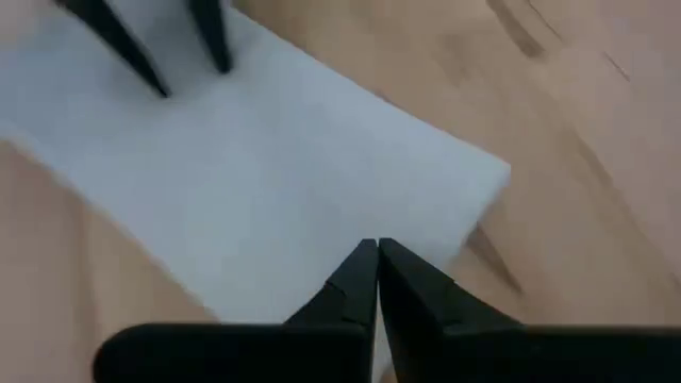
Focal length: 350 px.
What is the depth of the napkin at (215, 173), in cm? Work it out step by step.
True span: about 12.1 cm
Edges: (162, 265), (291, 44)
Span in the image = sqrt((291 - 162)^2 + (265 - 44)^2) = 256 px
Depth = focal length * true span / span in the image = 350 * 12.1 / 256 = 16.5 cm
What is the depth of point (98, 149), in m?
0.165
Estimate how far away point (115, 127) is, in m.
0.168
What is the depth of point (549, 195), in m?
0.143
